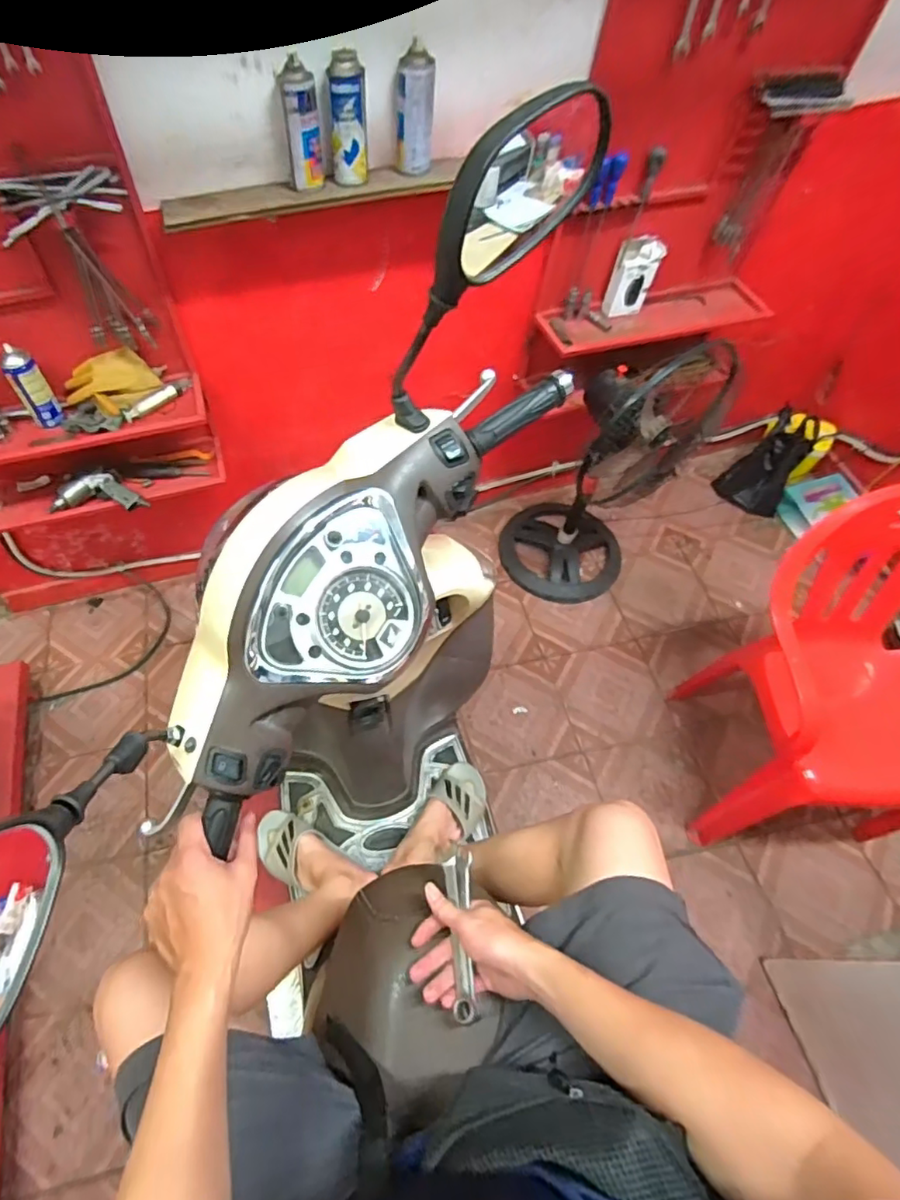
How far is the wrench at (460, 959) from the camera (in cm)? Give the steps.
Edges: (457, 848), (463, 1025)
Real size parallel to the image plane ≈ 18.6 cm
Apparent size = √((463 − 457)² + (1025 − 848)²) = 177 px
Focal length ≈ 570 px
Depth = focal length × real size ÷ apparent size = 570 × 18.6 ÷ 177 = 59.9 cm
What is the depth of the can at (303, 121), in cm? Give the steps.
Edges: (292, 52), (311, 190)
Real size parallel to the image plane ≈ 24.9 cm
Apparent size = √((311 − 292)² + (190 − 52)²) = 139 px
Depth = focal length × real size ÷ apparent size = 570 × 24.9 ÷ 139 = 102.1 cm
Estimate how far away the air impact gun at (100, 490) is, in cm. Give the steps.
Edges: (51, 505), (149, 503)
Real size parallel to the image plane ≈ 23.2 cm
Apparent size = √((149 − 51)² + (505 − 503)²) = 98 px
Depth = focal length × real size ÷ apparent size = 570 × 23.2 ÷ 98 = 134.9 cm
